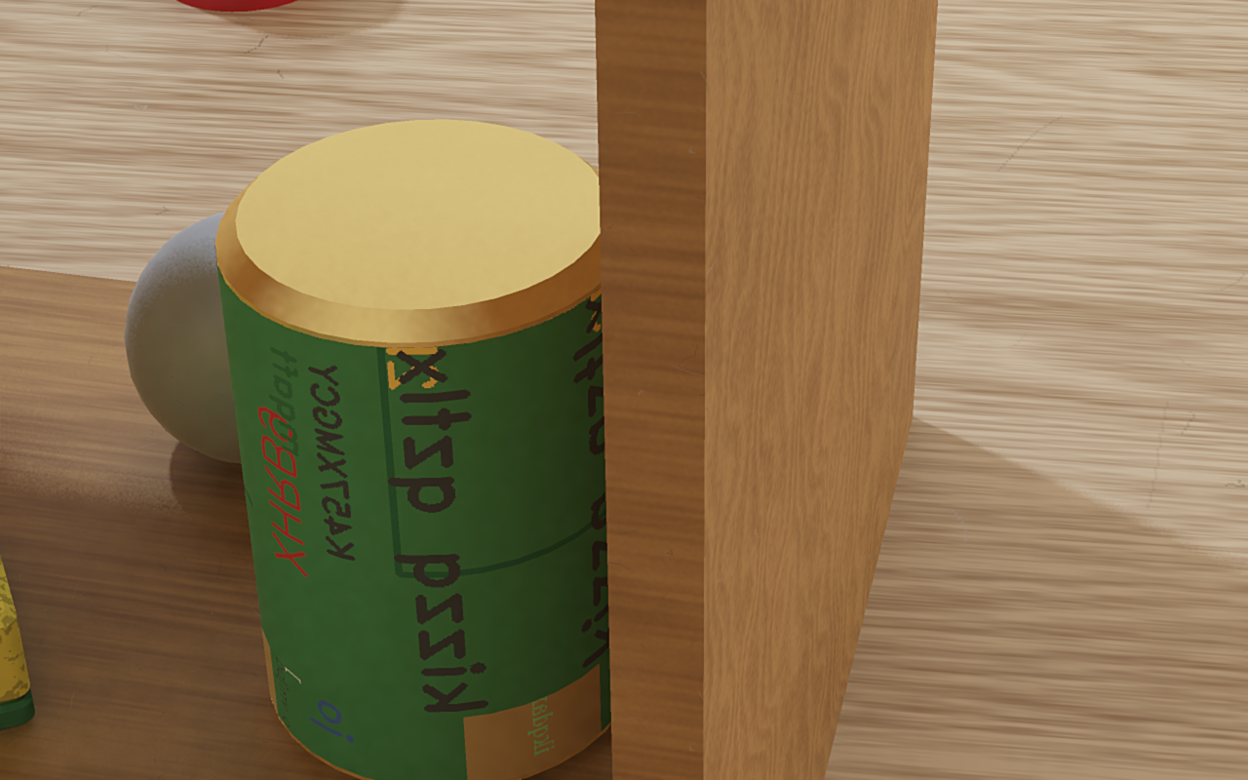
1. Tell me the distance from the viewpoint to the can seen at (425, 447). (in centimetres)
44.0 centimeters
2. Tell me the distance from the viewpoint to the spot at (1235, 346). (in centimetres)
63.6 centimeters
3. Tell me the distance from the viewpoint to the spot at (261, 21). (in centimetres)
79.1 centimeters
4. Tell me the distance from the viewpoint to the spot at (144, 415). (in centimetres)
59.6 centimeters
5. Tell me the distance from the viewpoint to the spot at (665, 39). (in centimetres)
29.0 centimeters
